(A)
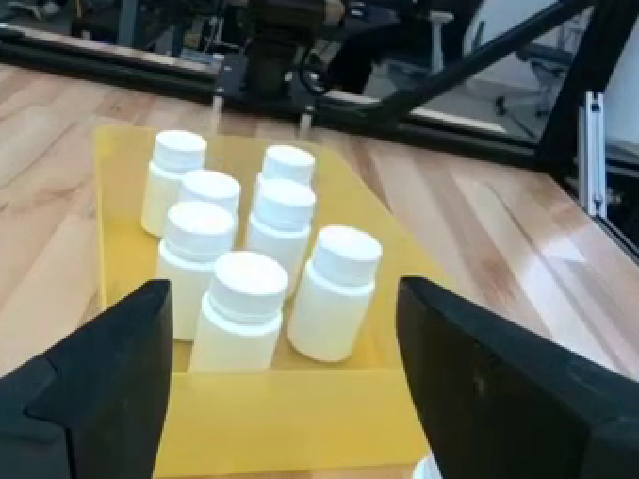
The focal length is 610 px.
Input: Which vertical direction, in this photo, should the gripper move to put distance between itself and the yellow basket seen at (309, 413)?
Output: up
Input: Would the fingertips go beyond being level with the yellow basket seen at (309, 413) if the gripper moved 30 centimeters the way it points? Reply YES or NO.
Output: YES
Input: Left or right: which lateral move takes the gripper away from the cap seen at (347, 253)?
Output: left
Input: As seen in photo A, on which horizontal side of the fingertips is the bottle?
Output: right
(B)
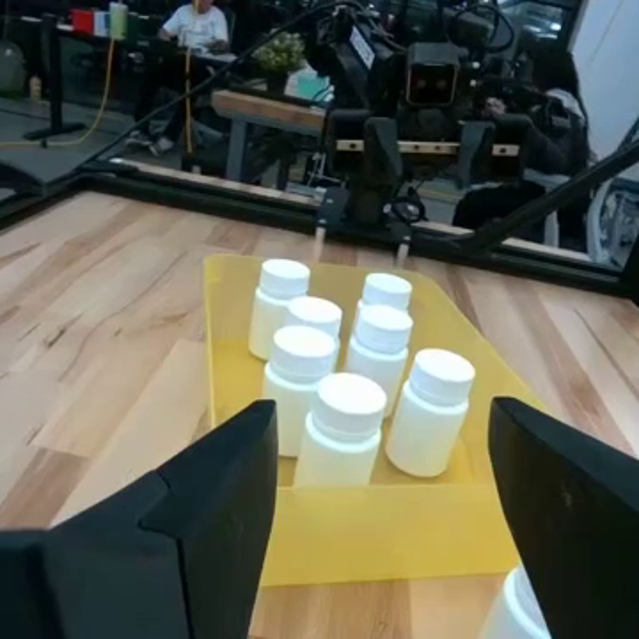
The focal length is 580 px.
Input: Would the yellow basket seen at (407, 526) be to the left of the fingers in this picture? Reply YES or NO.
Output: NO
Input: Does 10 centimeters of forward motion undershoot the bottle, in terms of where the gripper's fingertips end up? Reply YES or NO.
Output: YES
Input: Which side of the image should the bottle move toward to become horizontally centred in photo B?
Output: left
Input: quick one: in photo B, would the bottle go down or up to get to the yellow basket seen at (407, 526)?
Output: down
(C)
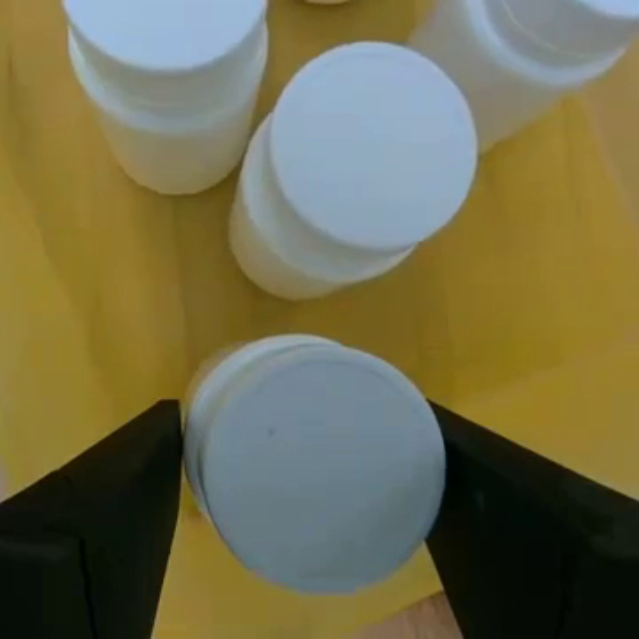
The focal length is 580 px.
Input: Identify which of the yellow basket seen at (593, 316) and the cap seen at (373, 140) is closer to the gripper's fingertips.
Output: cap
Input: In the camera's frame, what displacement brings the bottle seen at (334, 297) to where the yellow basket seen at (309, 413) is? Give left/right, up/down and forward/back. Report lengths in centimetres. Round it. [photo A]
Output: left: 2; down: 4; back: 7
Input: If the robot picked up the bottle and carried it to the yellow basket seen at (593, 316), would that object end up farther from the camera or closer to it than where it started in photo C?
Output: farther
